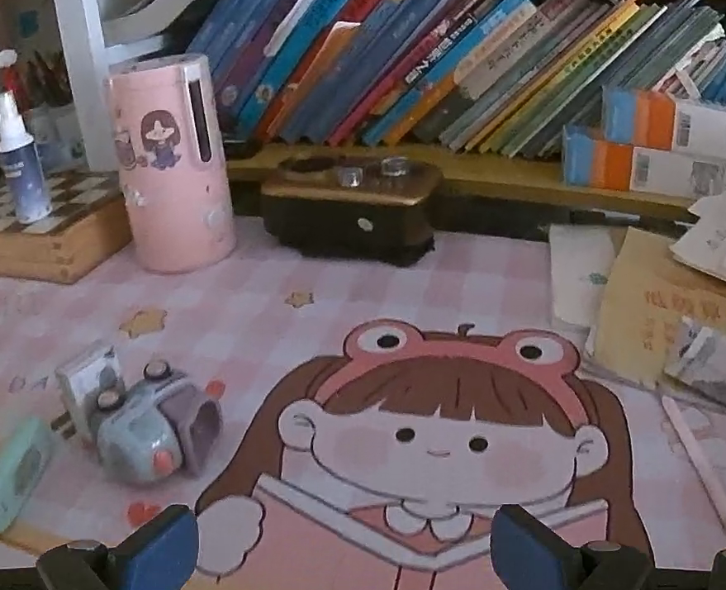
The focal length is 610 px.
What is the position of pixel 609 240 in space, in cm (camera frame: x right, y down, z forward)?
(19.9, -4.8, 47.2)

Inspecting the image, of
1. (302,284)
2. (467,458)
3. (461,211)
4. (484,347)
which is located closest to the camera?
(467,458)

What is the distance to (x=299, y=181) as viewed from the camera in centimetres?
47.5

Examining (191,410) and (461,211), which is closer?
(191,410)

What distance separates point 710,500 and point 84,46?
0.618 meters

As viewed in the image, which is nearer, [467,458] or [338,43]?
[467,458]

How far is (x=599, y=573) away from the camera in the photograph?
7.8 cm

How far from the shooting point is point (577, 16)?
18.96 inches

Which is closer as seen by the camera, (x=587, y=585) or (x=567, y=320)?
(x=587, y=585)

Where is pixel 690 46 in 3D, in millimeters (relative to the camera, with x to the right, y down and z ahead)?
(281, -222, 451)

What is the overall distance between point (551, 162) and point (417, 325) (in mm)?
246

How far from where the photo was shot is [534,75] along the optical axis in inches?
20.23

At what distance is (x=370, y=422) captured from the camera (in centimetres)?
31.5

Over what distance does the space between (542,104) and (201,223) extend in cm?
31.2

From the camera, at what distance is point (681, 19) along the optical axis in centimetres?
44.5

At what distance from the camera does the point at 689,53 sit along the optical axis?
454 millimetres

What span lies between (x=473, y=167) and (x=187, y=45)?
1.120 feet

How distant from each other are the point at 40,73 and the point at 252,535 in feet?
2.574

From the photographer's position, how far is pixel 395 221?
0.445 metres

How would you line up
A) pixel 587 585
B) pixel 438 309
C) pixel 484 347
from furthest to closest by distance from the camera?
pixel 438 309
pixel 484 347
pixel 587 585

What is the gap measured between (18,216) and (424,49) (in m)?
0.389

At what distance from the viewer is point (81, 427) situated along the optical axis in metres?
0.288

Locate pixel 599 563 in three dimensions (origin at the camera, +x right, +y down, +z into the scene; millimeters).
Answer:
(36, 39, 82)
